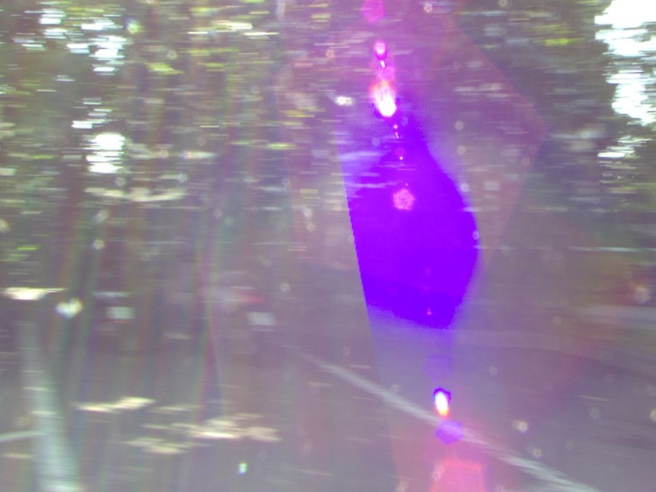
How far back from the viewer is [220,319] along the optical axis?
6727 millimetres

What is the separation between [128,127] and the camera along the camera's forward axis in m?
8.78

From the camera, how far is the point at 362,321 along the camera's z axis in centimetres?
797

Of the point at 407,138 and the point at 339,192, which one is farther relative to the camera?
the point at 339,192

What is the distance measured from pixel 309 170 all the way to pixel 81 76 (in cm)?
263

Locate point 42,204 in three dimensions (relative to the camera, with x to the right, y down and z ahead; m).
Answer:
(-4.12, -0.61, 10.35)

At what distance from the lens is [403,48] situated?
5686 mm

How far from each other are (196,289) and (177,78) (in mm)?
2777

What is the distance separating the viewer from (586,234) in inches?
267

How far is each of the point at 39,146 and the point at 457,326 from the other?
582cm

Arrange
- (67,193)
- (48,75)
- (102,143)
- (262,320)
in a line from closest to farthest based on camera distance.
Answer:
(262,320) < (48,75) < (67,193) < (102,143)

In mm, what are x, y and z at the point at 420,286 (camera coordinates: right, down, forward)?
(1134, 467, 8041)

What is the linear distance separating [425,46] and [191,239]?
14.3 feet

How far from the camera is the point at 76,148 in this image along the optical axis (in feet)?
30.7

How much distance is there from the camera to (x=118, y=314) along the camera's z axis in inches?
280

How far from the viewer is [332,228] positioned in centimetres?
894

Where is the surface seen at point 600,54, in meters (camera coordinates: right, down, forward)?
(2.42, -1.63, 5.63)

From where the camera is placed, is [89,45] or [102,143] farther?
[102,143]

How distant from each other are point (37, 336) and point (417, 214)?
4658 millimetres

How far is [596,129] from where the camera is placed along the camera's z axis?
22.0 ft

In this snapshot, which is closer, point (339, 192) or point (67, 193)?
point (339, 192)

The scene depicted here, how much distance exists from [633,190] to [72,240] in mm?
7369

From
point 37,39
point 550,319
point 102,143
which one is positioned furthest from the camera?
point 102,143
